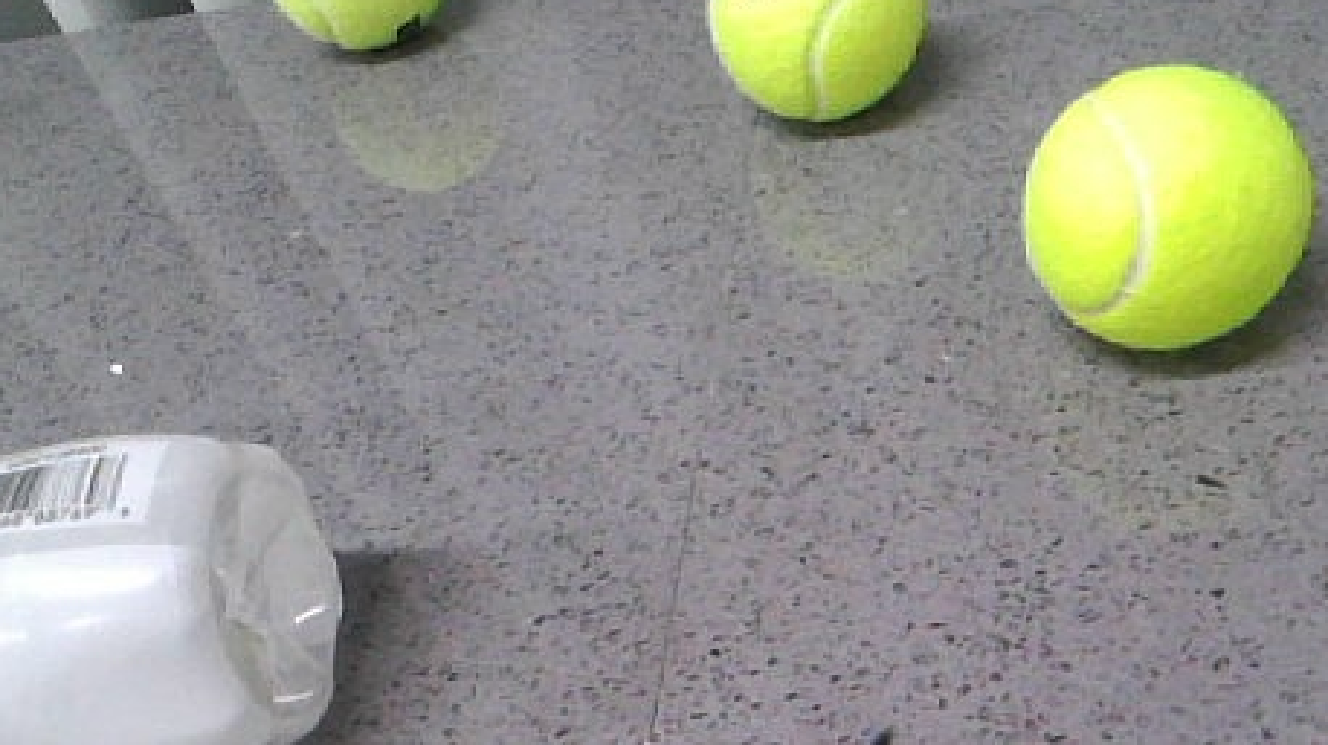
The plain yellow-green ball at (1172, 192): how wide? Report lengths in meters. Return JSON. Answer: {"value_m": 0.066}
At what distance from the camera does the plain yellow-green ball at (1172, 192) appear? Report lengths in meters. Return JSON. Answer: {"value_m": 0.318}
